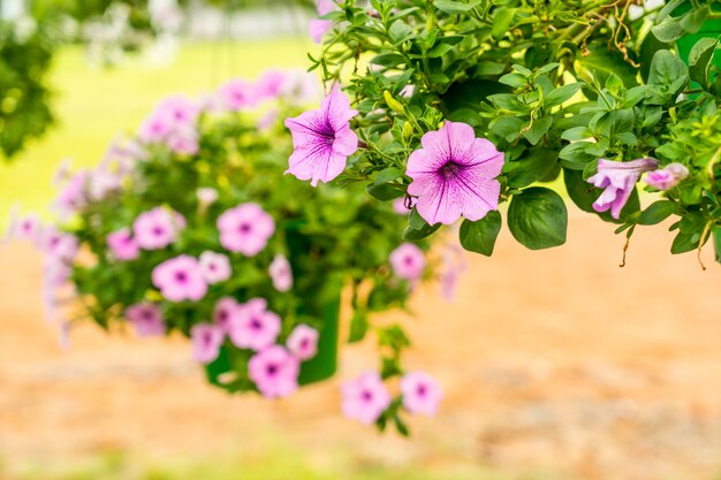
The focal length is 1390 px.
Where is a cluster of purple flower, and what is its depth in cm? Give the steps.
Position in the image: (379, 397)
Edges: (343, 400), (442, 391)
Span in the image = √((442 − 343)² + (400 − 391)²) = 99 px
Physical span ≈ 11.7 cm
Depth = focal length × physical span ÷ span in the image = 1390 × 11.7 ÷ 99 = 164.3 cm
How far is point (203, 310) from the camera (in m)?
1.593
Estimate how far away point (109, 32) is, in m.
2.131
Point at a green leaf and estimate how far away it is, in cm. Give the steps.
Position in the image: (538, 218)
Edges: (523, 191), (554, 245)
Span in the image = √((554 − 523)² + (245 − 191)²) = 62 px
Physical span ≈ 4.1 cm
Depth = focal length × physical span ÷ span in the image = 1390 × 4.1 ÷ 62 = 91.9 cm
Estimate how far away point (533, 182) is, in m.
0.922
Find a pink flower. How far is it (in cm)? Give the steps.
Position in the image: (454, 175)
Edges: (448, 223), (461, 123)
Span in the image = √((461 − 448)² + (223 − 123)²) = 101 px
Physical span ≈ 6.3 cm
Depth = focal length × physical span ÷ span in the image = 1390 × 6.3 ÷ 101 = 86.7 cm
